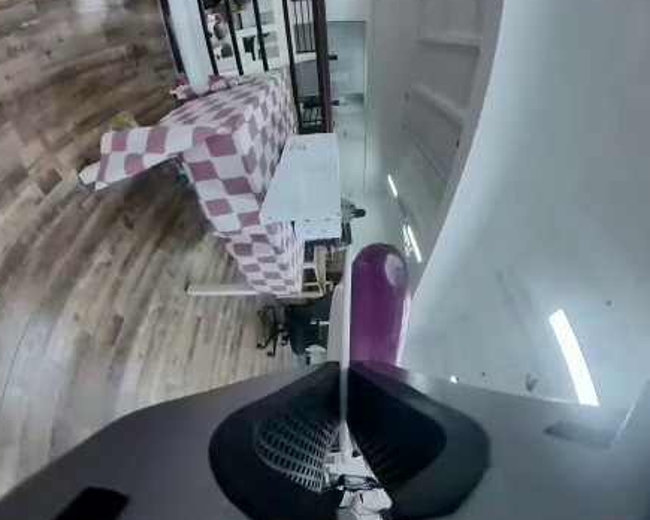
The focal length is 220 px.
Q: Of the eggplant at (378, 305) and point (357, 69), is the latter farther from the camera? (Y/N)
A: Y
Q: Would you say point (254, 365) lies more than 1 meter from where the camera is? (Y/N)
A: Y
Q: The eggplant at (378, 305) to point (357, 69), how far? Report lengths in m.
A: Best guess: 6.86 meters.
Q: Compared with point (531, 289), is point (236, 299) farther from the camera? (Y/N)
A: N
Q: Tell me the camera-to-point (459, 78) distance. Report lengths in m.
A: It's roughly 3.08 meters from the lens.
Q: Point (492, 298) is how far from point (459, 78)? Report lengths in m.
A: Around 4.07 meters, point to point.
